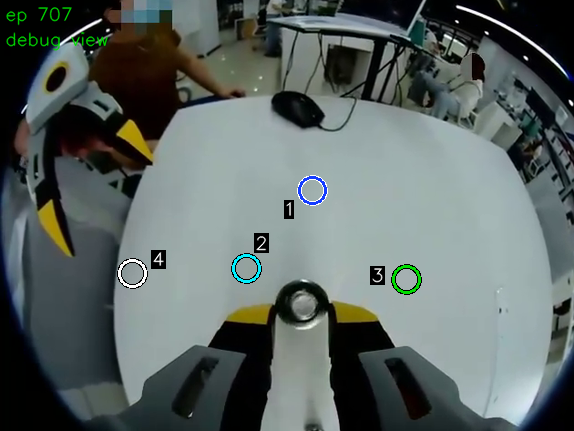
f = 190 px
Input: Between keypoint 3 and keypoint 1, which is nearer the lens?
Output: Keypoint 3
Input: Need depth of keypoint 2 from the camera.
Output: 19.3 cm
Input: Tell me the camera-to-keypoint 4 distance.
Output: 18.3 cm
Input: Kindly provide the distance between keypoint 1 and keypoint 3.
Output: 15.8 cm
